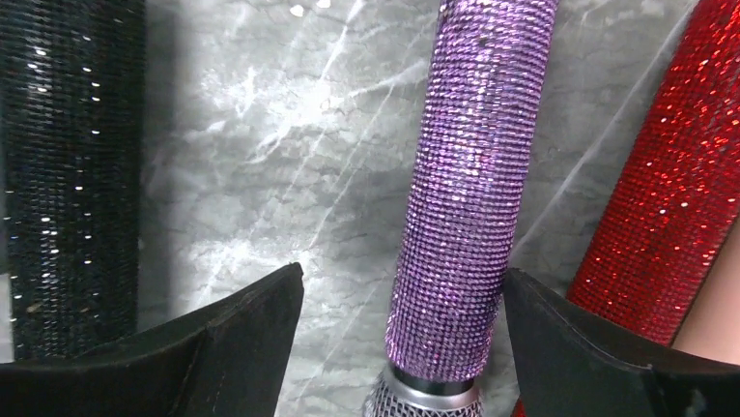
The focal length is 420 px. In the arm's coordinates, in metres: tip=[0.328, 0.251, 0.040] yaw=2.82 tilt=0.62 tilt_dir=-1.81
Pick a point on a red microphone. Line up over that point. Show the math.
Red microphone: at (676, 187)
Where the gripper would land: (401, 276)
Gap right in the image ≈ 0.091 m
Gap up in the image ≈ 0.033 m
Image right, in the arm's axes = (cos(yaw), sin(yaw)) = (cos(2.82), sin(2.82)) = (-0.949, 0.316)
Image up, in the arm's axes = (-sin(yaw), cos(yaw)) = (-0.316, -0.949)
Move = gap right · image right + gap up · image up = 0.091 · (-0.949, 0.316) + 0.033 · (-0.316, -0.949) = (-0.097, -0.003) m
Target = tip + move = (0.328, 0.251) + (-0.097, -0.003) = (0.231, 0.248) m
Distance to move = √((-0.097)² + (-0.003)²) = 0.097 m
Lined up before the move (within 0.02 m)? 0.097 ≥ 0.02, so no
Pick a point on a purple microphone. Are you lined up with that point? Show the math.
Purple microphone: at (464, 187)
Where the gripper would land: (401, 276)
Gap right in the image ≈ 0.021 m
Gap up in the image ≈ 0.033 m
Image right, in the arm's axes = (cos(yaw), sin(yaw)) = (cos(2.82), sin(2.82)) = (-0.949, 0.316)
Image up, in the arm's axes = (-sin(yaw), cos(yaw)) = (-0.316, -0.949)
Move = gap right · image right + gap up · image up = 0.021 · (-0.949, 0.316) + 0.033 · (-0.316, -0.949) = (-0.030, -0.025) m
Target = tip + move = (0.328, 0.251) + (-0.030, -0.025) = (0.298, 0.226) m
Distance to move = √((-0.030)² + (-0.025)²) = 0.039 m
Lined up (within 0.02 m)? 0.039 ≥ 0.02, so no
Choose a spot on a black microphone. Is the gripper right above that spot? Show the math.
Black microphone: at (68, 167)
Where the gripper would land: (401, 276)
Gap right in the image ≈ -0.114 m
Gap up in the image ≈ 0.038 m
Image right, in the arm's axes = (cos(yaw), sin(yaw)) = (cos(2.82), sin(2.82)) = (-0.949, 0.316)
Image up, in the arm's axes = (-sin(yaw), cos(yaw)) = (-0.316, -0.949)
Move = gap right · image right + gap up · image up = -0.114 · (-0.949, 0.316) + 0.038 · (-0.316, -0.949) = (0.096, -0.072) m
Target = tip + move = (0.328, 0.251) + (0.096, -0.072) = (0.424, 0.179) m
Distance to move = √(0.096² + (-0.072)²) = 0.120 m
Lined up (within 0.02 m)? 0.120 ≥ 0.02, so no
